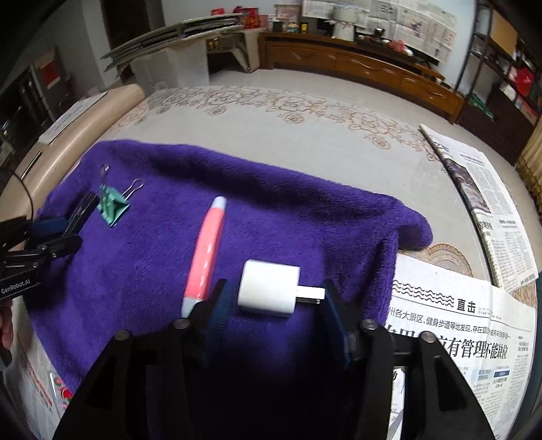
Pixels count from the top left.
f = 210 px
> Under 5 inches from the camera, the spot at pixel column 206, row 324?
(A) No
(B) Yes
B
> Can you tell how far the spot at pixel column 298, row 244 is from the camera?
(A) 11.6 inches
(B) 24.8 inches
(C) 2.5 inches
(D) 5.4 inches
D
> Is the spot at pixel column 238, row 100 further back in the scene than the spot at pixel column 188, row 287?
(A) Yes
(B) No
A
